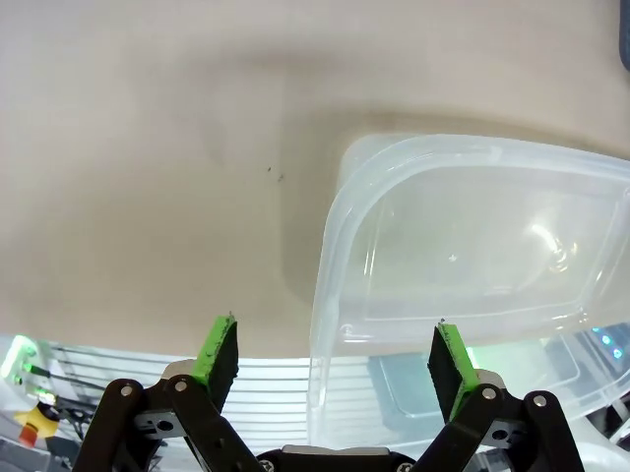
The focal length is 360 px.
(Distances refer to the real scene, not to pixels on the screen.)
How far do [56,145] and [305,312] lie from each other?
0.672ft

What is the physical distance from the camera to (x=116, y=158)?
0.18 metres

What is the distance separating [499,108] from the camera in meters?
0.19

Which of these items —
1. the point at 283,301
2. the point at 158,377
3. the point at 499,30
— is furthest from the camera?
the point at 158,377

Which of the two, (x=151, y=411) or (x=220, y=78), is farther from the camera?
(x=220, y=78)

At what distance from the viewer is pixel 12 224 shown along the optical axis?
194 mm

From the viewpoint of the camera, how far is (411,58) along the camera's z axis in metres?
0.17

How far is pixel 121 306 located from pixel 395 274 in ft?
0.66

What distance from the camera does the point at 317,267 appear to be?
9.26 inches

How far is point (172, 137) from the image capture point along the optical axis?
18.4 cm

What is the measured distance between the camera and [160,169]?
0.630 feet

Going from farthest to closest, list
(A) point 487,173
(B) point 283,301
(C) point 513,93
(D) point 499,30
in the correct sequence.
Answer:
(B) point 283,301, (A) point 487,173, (C) point 513,93, (D) point 499,30

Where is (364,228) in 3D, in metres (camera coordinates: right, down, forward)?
(0.031, -0.008, 0.223)

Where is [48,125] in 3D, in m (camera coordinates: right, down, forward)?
(-0.164, -0.071, 0.168)

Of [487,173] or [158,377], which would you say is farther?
[158,377]

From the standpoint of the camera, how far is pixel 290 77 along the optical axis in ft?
0.57

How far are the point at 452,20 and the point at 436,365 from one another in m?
0.18

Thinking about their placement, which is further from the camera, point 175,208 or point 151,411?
point 175,208

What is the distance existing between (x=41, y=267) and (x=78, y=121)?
0.12m

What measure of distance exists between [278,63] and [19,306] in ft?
0.94

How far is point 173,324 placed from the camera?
0.25m

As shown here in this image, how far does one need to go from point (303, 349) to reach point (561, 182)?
0.24 meters

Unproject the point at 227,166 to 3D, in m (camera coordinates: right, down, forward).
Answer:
(-0.050, -0.043, 0.196)
